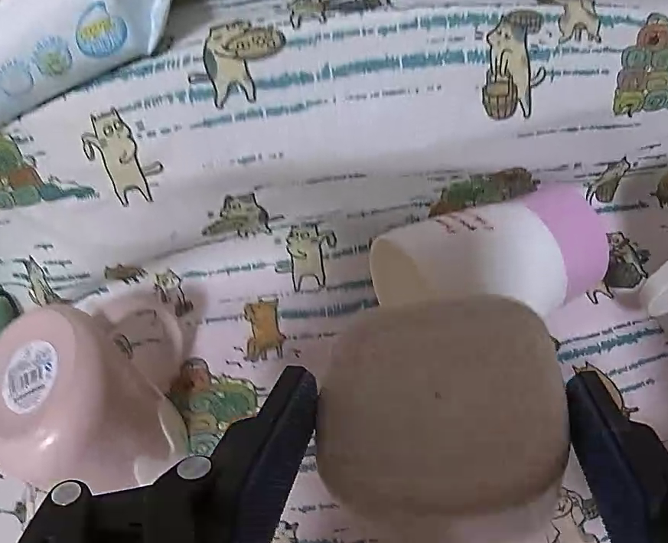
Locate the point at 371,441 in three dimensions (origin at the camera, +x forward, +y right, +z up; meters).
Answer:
(0.107, 0.008, -0.040)

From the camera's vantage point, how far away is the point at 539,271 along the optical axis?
199mm

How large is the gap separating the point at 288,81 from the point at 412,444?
0.164m

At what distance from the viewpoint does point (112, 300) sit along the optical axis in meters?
0.294

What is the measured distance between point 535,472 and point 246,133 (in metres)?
0.183

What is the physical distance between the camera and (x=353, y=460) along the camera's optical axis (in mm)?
105

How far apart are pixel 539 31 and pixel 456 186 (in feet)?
0.327

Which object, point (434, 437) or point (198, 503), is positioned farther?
point (434, 437)

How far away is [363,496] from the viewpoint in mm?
101

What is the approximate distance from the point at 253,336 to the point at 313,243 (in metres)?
0.071

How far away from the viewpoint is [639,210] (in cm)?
28.5

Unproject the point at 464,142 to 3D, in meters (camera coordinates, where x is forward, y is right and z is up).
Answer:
(0.225, 0.064, 0.066)

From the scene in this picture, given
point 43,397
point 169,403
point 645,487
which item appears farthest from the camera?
point 169,403

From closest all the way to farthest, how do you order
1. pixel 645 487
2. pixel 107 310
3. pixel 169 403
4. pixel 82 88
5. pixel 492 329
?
1. pixel 645 487
2. pixel 492 329
3. pixel 82 88
4. pixel 169 403
5. pixel 107 310

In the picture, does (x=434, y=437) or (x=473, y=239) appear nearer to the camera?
(x=434, y=437)

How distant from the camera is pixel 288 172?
231 mm

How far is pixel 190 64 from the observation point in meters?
0.195

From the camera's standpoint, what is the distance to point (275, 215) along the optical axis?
0.880 ft

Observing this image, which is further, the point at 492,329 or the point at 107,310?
the point at 107,310

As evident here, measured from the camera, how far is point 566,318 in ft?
0.797

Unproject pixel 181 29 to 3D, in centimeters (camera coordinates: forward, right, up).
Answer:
(21.1, -8.4, 12.0)

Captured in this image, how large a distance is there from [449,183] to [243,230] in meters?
0.123

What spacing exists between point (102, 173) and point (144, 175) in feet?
0.083
